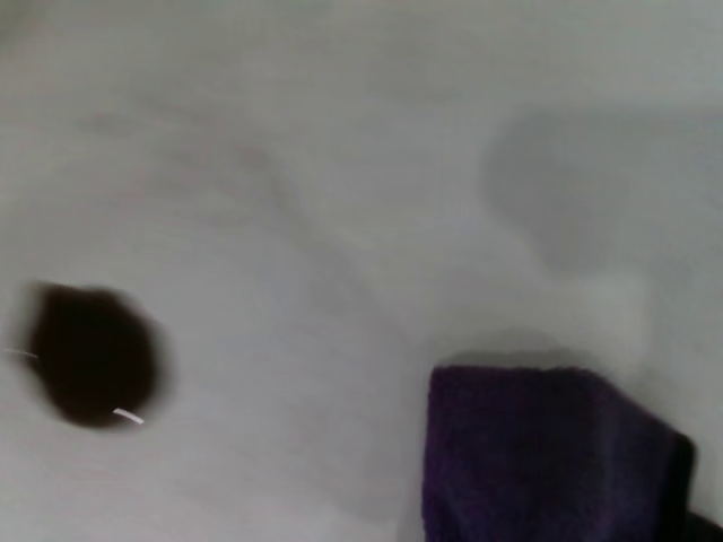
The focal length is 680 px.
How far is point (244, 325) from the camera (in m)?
0.238
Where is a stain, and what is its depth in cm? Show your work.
Position in the image: (90, 353)
Edge pixels: (27, 334), (162, 381)
Span in the image = sqrt((162 - 27)^2 + (381 - 334)^2) = 143 px
Real span ≈ 4.8 cm
Depth = focal length * real span / span in the image = 680 * 4.8 / 143 = 22.8 cm
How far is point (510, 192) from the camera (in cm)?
24.3
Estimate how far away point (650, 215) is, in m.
0.244
